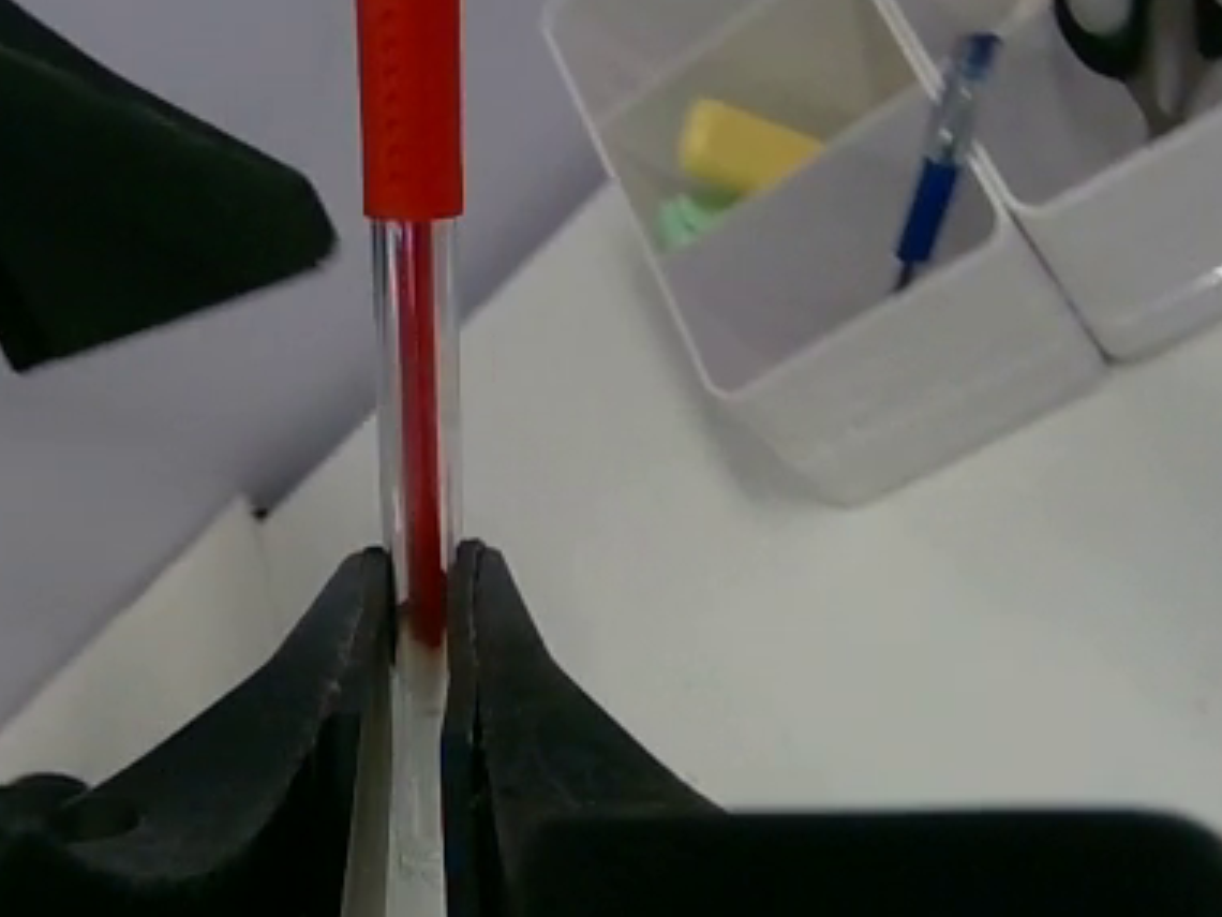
Operator: Which side edge of the image is the thin red pen at (410,56) not close to, right or left?
Robot: right
Operator: If the blue pen at (934,152) is struck on the side facing away from the thin red pen at (410,56), which way does it get knocked from the camera's view, left or right?
Robot: left
Operator: If you set aside whichever of the yellow eraser at (747,146) and the thin red pen at (410,56) is farther from the camera, is the thin red pen at (410,56) what remains?
Robot: yes
Operator: If a radar at the camera scanned the scene, which of the green eraser at (676,223) or the thin red pen at (410,56) would give the longer echo delay?
Robot: the green eraser
Operator: Suppose the blue pen at (934,152) was accidentally set down in the yellow eraser at (747,146)'s spot. To return it, should it go right or left in this view?
Robot: right
